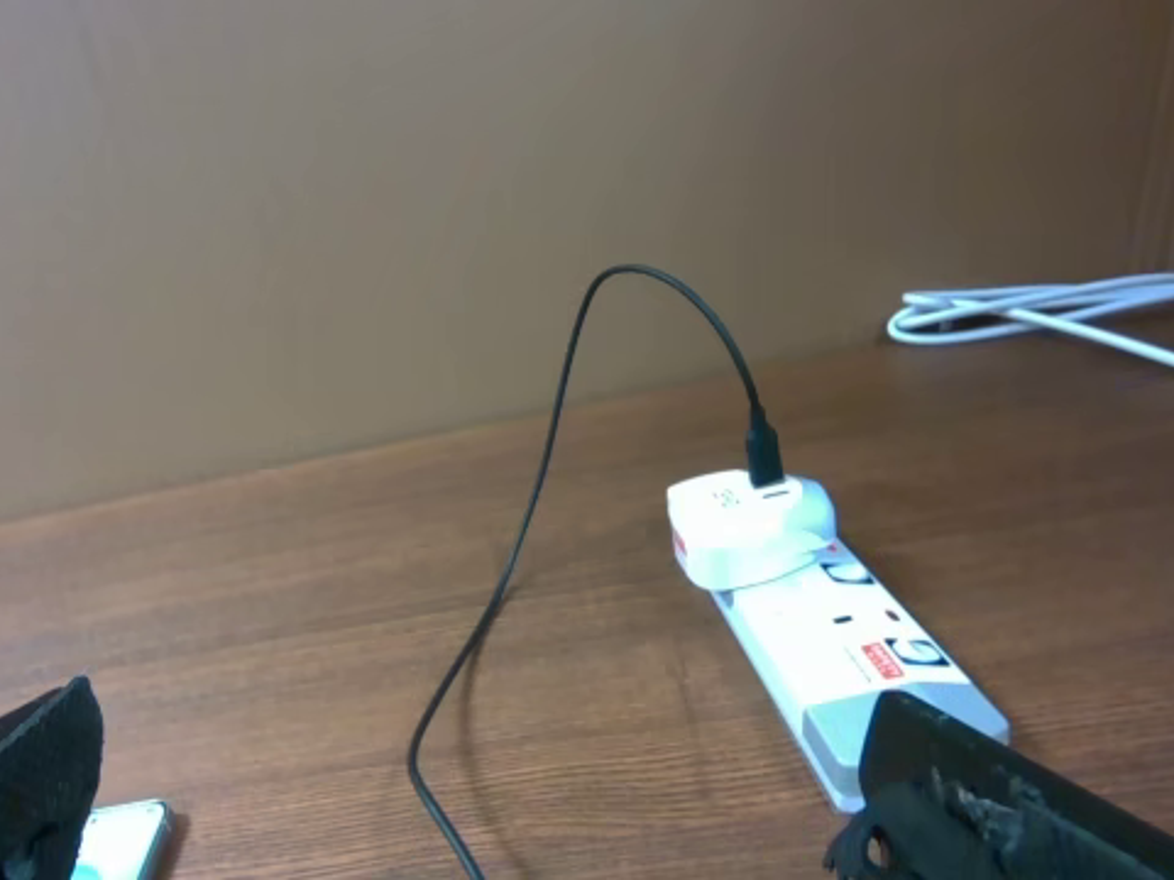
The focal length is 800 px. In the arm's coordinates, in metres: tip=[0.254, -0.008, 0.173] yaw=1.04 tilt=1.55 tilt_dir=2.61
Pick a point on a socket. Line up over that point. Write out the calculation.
Socket: pixel (845, 641)
Spot straight below the gripper: below the picture
Gap right in the picture ≈ 0.113 m
Gap up in the picture ≈ 0.177 m
Picture right, in the arm's axes = (cos(yaw), sin(yaw)) = (cos(1.04), sin(1.04)) = (0.506, 0.862)
Picture up, in the arm's axes = (-sin(yaw), cos(yaw)) = (-0.862, 0.506)
Move = gap right · picture right + gap up · picture up = 0.113 · (0.506, 0.862) + 0.177 · (-0.862, 0.506) = (-0.095, 0.187) m
New position = tip + move = (0.254, -0.008) + (-0.095, 0.187) = (0.159, 0.179) m
Distance to move = √((-0.095)² + 0.187²) = 0.210 m
Already lined up (within 0.02 m)? 0.210 ≥ 0.02, so no
